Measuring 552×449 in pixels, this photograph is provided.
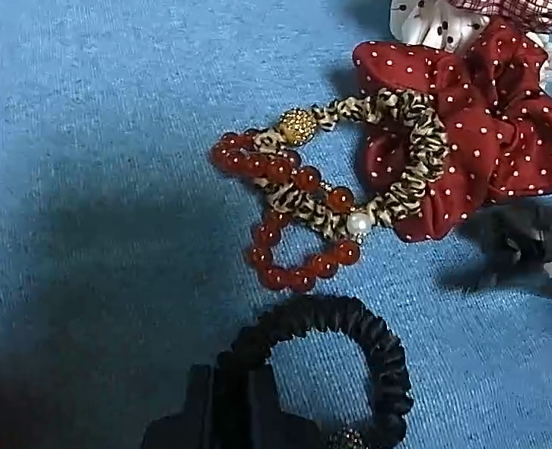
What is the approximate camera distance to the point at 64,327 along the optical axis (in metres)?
0.126

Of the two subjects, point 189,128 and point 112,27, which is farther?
point 112,27

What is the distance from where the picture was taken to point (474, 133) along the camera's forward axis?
135 millimetres

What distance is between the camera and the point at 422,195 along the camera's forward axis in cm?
14.0

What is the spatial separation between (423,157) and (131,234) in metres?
0.093

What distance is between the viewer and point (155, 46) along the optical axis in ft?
0.612

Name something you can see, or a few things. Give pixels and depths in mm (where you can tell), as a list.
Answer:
- black hair tie (376, 350)
- red dotted scrunchie (487, 116): 137 mm
- leopard tie (403, 160)

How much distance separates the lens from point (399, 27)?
19.5 cm

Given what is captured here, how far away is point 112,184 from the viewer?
0.151 meters

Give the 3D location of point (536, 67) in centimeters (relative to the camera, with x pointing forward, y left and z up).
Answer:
(15.7, -10.4, 6.3)

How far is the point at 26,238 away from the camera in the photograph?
0.137 metres

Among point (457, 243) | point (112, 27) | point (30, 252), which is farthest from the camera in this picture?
point (112, 27)

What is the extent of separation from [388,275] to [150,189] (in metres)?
0.084

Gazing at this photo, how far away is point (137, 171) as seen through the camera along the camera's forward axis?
0.155m

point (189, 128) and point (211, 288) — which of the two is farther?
point (189, 128)

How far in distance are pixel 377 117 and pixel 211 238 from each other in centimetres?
7.0

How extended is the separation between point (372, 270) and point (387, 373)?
0.034 meters

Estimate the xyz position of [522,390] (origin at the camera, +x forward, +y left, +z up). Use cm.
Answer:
(13.6, -8.5, -5.4)
